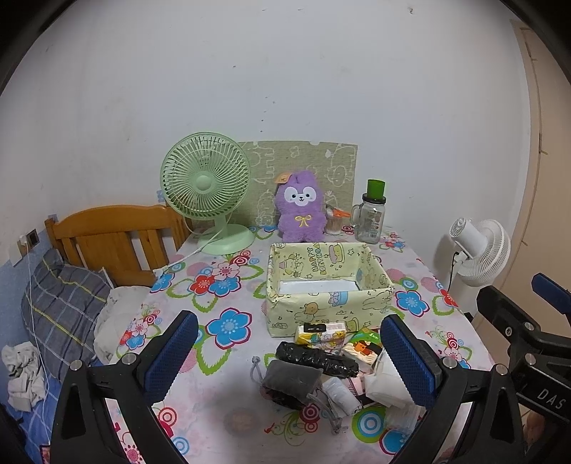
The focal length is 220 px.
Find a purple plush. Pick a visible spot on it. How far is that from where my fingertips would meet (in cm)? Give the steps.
Where the fingertips would meet: at (287, 306), depth ~ 13.1 cm
Purple plush: at (298, 197), depth ~ 61.1 cm
Ahead = object depth - fingertip depth = 61.1 - 13.1 = 48.0 cm
Right of the fingertips ~ 3.0 cm
Down from the fingertips ~ -18.4 cm
Distance = sqrt(ahead**2 + right**2 + down**2) = sqrt(48.0**2 + 3.0**2 + (-18.4)**2) = 51.5 cm
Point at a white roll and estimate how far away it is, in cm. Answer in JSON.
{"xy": [338, 393], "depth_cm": 24.1}
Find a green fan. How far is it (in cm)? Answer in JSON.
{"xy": [205, 173], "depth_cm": 43.2}
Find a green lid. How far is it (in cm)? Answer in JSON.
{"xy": [375, 187], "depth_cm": 56.4}
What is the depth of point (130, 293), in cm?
54.4
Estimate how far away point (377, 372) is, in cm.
24.9
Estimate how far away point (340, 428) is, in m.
0.207
